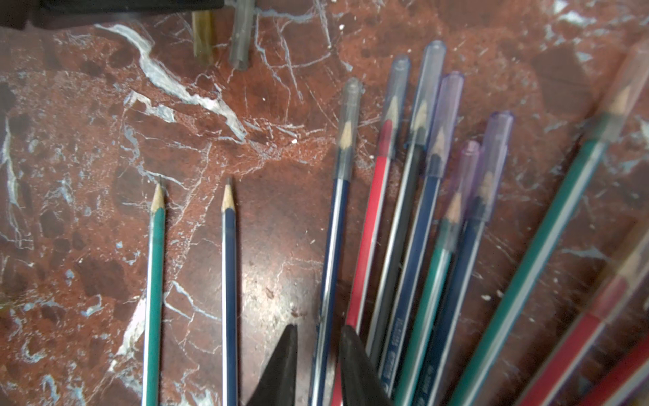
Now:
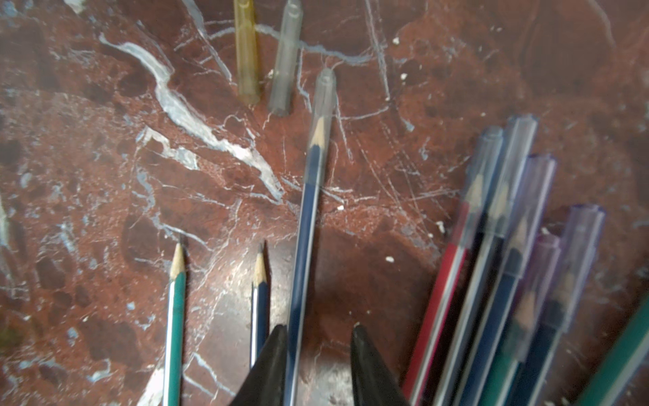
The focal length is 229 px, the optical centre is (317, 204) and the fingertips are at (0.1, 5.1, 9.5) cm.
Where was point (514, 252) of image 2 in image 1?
[435, 157]
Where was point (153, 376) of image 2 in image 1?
[138, 306]
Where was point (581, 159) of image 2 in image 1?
[494, 79]
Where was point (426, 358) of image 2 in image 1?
[367, 259]
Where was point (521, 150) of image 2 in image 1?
[434, 72]
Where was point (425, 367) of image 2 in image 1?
[368, 271]
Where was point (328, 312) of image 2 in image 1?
[287, 233]
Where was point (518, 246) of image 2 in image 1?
[438, 152]
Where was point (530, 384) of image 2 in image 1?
[462, 273]
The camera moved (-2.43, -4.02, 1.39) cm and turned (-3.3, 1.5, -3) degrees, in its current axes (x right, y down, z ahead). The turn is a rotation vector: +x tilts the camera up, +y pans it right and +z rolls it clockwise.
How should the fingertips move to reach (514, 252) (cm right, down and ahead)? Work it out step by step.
In image 1: (435, 157)
Lens distortion: small
Corrected for the turn = (435, 157) rotated by (3.3, -1.5, 3) degrees = (432, 150)
Shift in y = 150 − 252 = -102 px
Pixels from centre = 150 − 204 = -54 px
Depth = (focal length × move down − pixels from centre × move ahead) / shift = (229 × (-4.02) − (-54) × 1.39) / (-102) = (-920.58 − (-75.06)) / (-102) = -845.52 / (-102) = 8.3 cm
Right of the camera = (x − centre x) × depth / focal length = (514 − 317) × 8.3 / 229 = 7.1 cm
Down from the camera = (y − centre y) × depth / focal length = (252 − 204) × 8.3 / 229 = 1.7 cm
Offset = (right, down, depth) − fingertips = (7.1, 1.7, 8.3) − (0.1, 5.1, 9.5) = (7.0, -3.4, -1.2) cm
Between the fingers? no
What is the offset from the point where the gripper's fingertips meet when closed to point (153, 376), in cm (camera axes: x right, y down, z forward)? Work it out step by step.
In image 1: (138, 306)
Lens distortion: small
Corrected for the turn = (138, 306) rotated by (3.3, -1.5, 3) degrees = (128, 283)
Shift in y = 283 − 376 = -93 px
Pixels from centre = 283 − 204 = 79 px
Depth = (focal length × move down − pixels from centre × move ahead) / shift = (229 × (-4.02) − 79 × 1.39) / (-93) = (-920.58 − 109.81) / (-93) = -1030.39 / (-93) = 11.1 cm
Right of the camera ≈ -8.0 cm
Down from the camera ≈ 7.8 cm
Offset = (right, down, depth) − fingertips = (-8.0, 7.8, 11.1) − (0.1, 5.1, 9.5) = (-8.1, 2.7, 1.6) cm
Between the fingers? no
